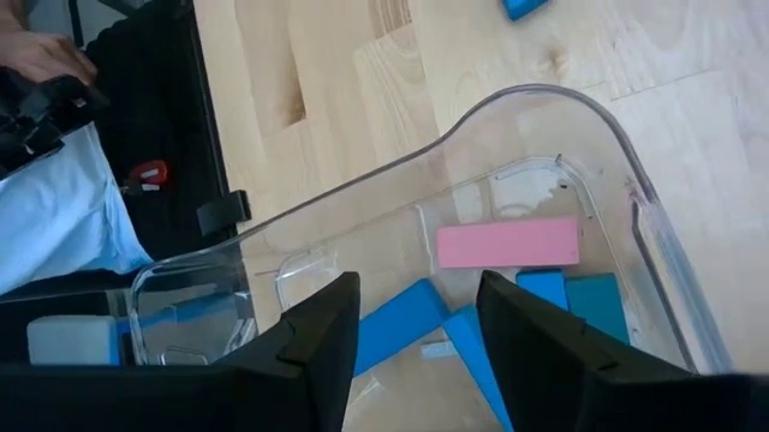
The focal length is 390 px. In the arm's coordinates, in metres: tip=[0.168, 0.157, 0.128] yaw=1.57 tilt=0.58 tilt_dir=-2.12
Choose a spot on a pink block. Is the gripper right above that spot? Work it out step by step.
Pink block: pixel (526, 244)
Where the gripper would land: (514, 239)
Gap right in the image ≈ 0.006 m
Gap up in the image ≈ -0.002 m
Image right, in the arm's axes = (cos(yaw), sin(yaw)) = (cos(1.57), sin(1.57)) = (0.001, 1.000)
Image up, in the arm's axes = (-sin(yaw), cos(yaw)) = (-1.000, 0.001)
Move = gap right × image right + gap up × image up = 0.006 × (0.001, 1.000) + (-0.002) × (-1.000, 0.001) = (0.002, 0.006) m
Goal = tip + move = (0.168, 0.157) + (0.002, 0.006) = (0.170, 0.163) m
Length of the move = √(0.002² + 0.006²) = 0.006 m
Lined up (within 0.02 m)? 0.006 < 0.02, so yes
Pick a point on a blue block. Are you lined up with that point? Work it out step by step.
Blue block: pixel (415, 312)
Where the gripper would land: (514, 239)
Gap right in the image ≈ -0.058 m
Gap up in the image ≈ -0.048 m
Image right, in the arm's axes = (cos(yaw), sin(yaw)) = (cos(1.57), sin(1.57)) = (0.001, 1.000)
Image up, in the arm's axes = (-sin(yaw), cos(yaw)) = (-1.000, 0.001)
Move = gap right × image right + gap up × image up = -0.058 × (0.001, 1.000) + (-0.048) × (-1.000, 0.001) = (0.048, -0.058) m
Goal = tip + move = (0.168, 0.157) + (0.048, -0.058) = (0.216, 0.099) m
Length of the move = √(0.048² + (-0.058)²) = 0.075 m
Lined up (within 0.02 m)? 0.075 ≥ 0.02, so no
